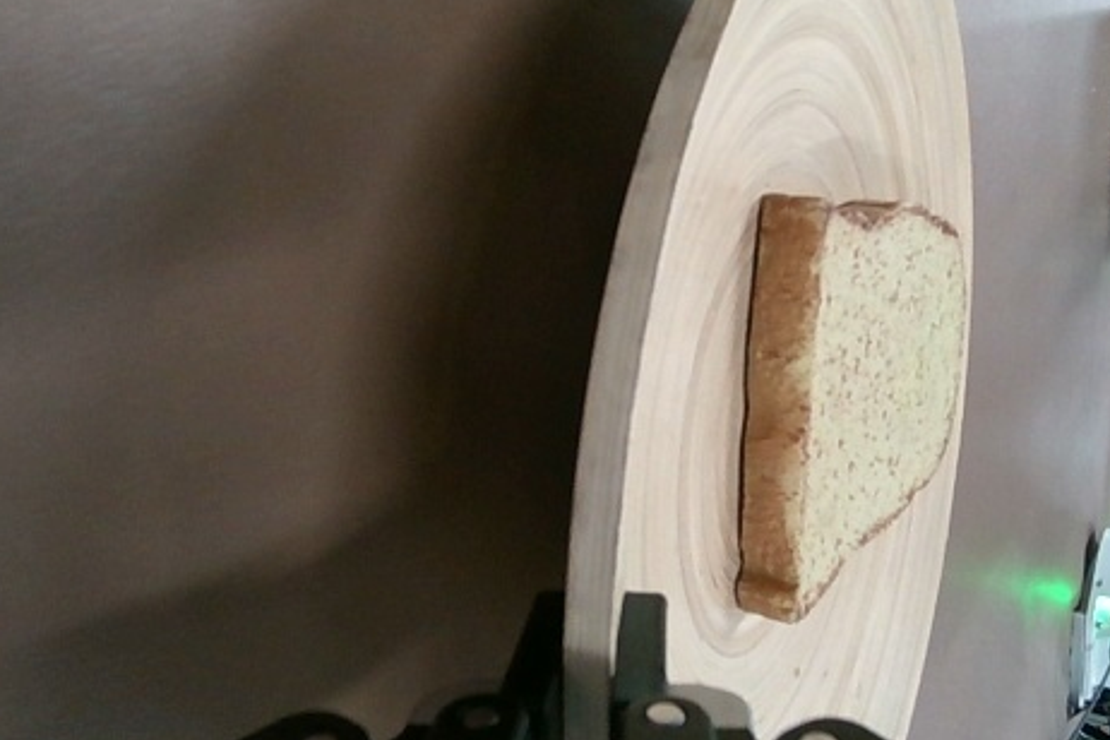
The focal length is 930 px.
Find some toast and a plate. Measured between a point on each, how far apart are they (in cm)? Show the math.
Toast: pixel (863, 397), depth ≈ 27.8 cm
Plate: pixel (815, 61), depth ≈ 24.6 cm
Difference in the image plane ≈ 9.3 cm
Depth difference = 27.8 - 24.6 = 3.2 cm
Total distance = √(difference in the image plane² + depth difference²) = √(9.3² + 3.2²) = 9.8 cm
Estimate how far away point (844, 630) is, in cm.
32.3
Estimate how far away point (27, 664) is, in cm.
13.2
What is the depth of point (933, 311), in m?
0.324
